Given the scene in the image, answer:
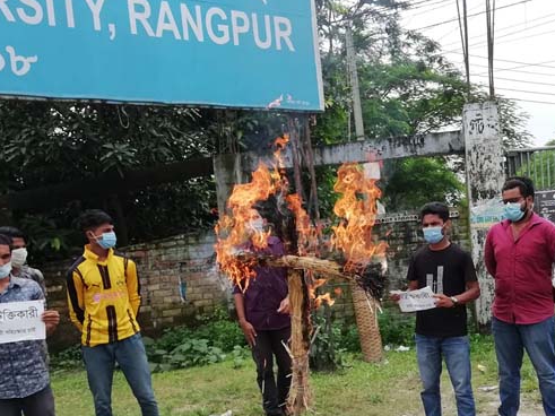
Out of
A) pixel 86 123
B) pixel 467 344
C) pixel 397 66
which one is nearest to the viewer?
pixel 467 344

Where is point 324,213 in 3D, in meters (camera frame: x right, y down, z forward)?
(0.93, 0.10, 11.12)

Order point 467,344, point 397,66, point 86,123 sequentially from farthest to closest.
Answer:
point 397,66 → point 86,123 → point 467,344

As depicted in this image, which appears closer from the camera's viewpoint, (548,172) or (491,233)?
(491,233)

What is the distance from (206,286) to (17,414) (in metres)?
5.59

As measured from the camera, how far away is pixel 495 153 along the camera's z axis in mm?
7273

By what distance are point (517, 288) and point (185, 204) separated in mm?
8012

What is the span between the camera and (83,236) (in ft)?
32.8

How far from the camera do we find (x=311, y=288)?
3967 millimetres

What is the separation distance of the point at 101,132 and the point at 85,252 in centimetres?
526

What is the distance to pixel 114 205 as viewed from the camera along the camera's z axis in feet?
34.8

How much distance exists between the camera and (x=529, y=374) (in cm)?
581

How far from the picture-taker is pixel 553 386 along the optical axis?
4.08 meters

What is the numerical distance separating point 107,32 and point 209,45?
1.05 meters

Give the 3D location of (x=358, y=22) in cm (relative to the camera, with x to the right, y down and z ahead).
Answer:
(262, -599, 1832)

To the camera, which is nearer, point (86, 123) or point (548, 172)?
point (548, 172)

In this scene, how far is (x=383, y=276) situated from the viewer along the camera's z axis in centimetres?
369

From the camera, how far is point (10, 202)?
29.8 feet

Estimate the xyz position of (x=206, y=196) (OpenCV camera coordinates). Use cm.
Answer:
(-140, -24, 1159)

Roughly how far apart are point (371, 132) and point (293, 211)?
14502mm

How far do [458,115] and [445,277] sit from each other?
1690cm

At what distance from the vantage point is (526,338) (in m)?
4.17

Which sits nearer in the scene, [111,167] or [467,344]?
[467,344]
